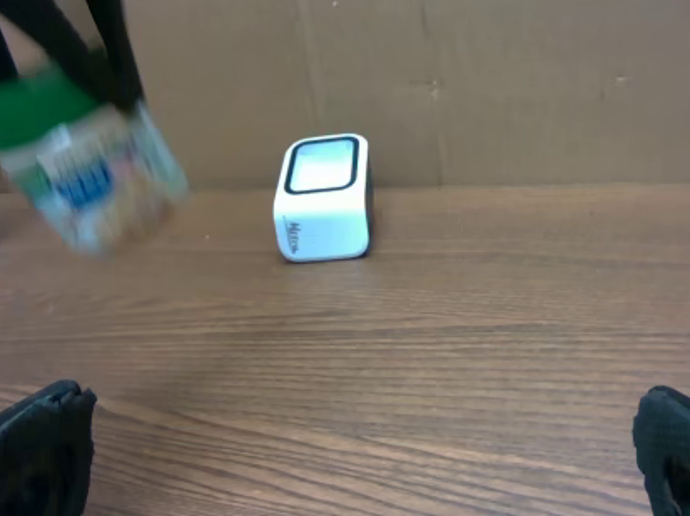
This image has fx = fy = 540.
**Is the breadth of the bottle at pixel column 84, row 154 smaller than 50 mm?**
Nope

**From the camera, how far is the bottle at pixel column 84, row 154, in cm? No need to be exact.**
23

